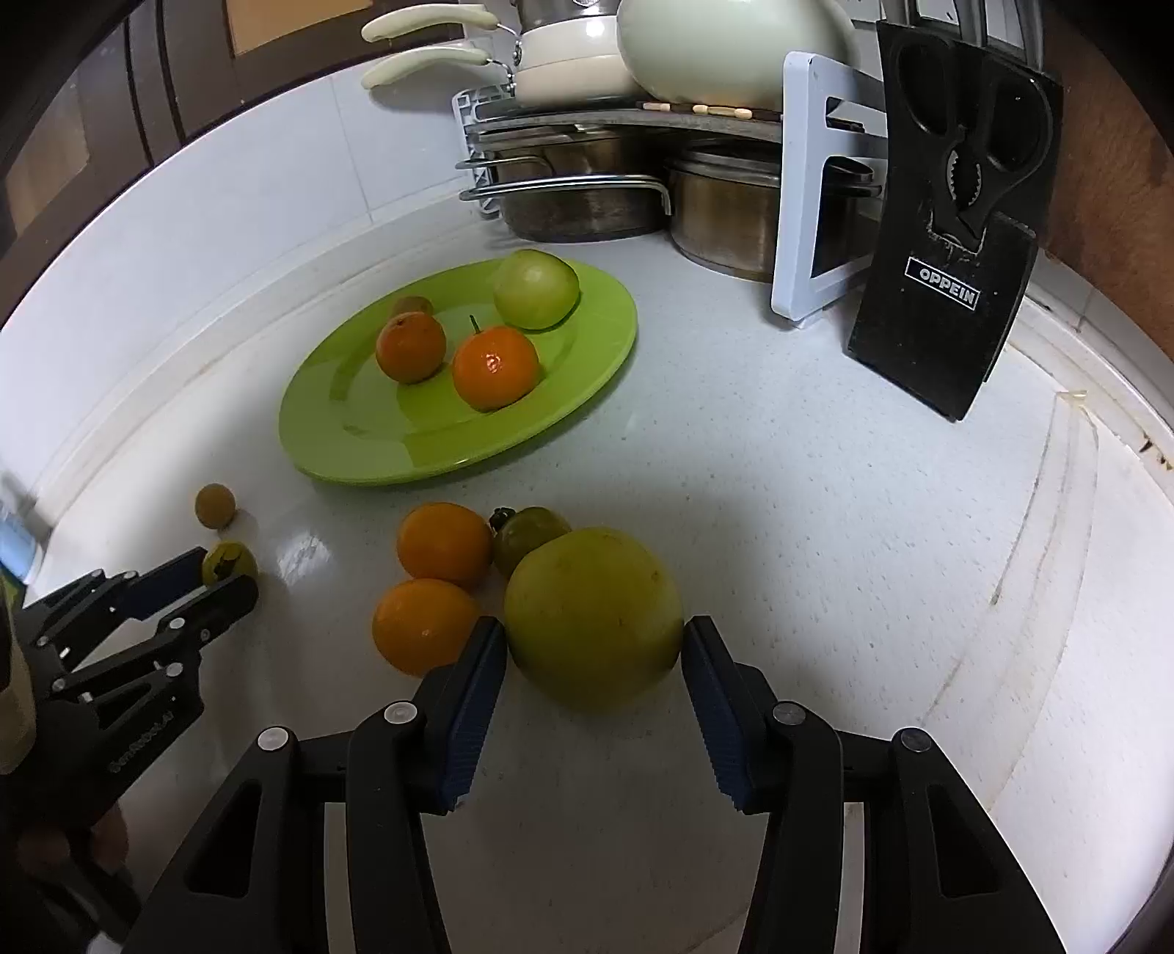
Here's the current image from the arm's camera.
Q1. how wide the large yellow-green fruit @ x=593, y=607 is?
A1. It's about 0.045 meters across.

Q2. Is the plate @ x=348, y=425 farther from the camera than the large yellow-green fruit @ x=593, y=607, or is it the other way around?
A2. The plate lies farther out.

